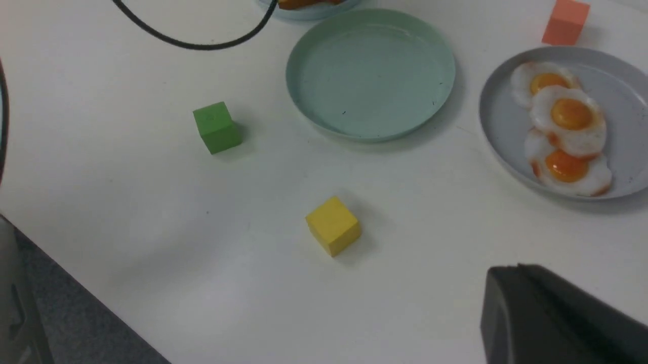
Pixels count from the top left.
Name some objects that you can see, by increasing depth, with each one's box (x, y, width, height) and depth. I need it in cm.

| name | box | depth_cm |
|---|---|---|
| yellow cube | [306, 197, 55, 60] | 40.8 |
| fried egg | [524, 128, 89, 69] | 43.6 |
| fried egg | [530, 86, 76, 73] | 45.1 |
| green cube | [193, 102, 49, 52] | 47.1 |
| gray plate | [479, 47, 169, 153] | 48.4 |
| fried egg | [511, 62, 70, 47] | 49.3 |
| orange block | [542, 0, 48, 46] | 49.5 |
| light blue plate | [287, 9, 169, 133] | 52.7 |

